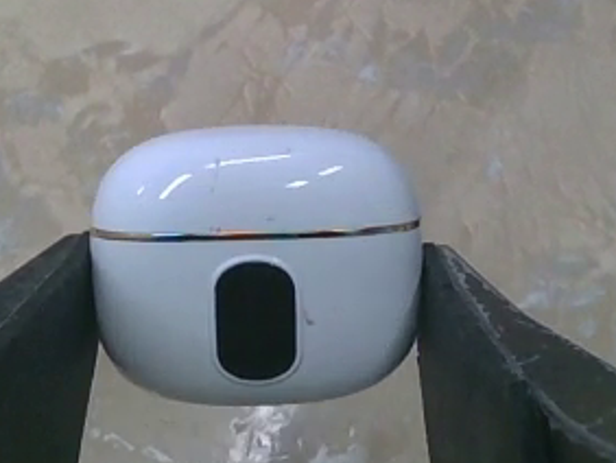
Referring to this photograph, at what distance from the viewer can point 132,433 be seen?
0.23 metres

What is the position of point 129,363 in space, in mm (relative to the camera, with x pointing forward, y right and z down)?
(135, -28, 20)

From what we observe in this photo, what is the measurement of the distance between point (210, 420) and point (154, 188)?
0.11 m

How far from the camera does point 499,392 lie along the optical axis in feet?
0.30

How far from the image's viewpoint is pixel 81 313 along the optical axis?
134mm

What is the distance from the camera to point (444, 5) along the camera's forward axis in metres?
0.30

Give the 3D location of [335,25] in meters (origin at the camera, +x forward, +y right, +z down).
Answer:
(0.298, 0.010, -0.074)

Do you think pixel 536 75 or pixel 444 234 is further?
pixel 536 75

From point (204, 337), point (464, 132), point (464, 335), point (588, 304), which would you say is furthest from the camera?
point (464, 132)

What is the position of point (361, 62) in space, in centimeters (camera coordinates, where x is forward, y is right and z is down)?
(29.0, 1.8, -5.8)

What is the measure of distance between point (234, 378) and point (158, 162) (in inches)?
1.39

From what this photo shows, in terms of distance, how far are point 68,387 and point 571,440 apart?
0.260 ft

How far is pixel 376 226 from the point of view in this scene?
0.431 feet

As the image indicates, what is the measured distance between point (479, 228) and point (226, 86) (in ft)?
0.32

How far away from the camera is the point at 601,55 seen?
0.963 feet

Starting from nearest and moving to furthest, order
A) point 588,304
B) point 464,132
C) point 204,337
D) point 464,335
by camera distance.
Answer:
point 464,335, point 204,337, point 588,304, point 464,132

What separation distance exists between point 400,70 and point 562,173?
0.210 feet

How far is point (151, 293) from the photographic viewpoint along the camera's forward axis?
0.13 metres

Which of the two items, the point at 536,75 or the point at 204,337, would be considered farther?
the point at 536,75

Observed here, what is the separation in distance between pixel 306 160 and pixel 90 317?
0.04 m

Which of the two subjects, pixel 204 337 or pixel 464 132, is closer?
pixel 204 337

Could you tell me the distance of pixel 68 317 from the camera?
4.99 inches

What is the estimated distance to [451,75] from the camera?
0.943 ft
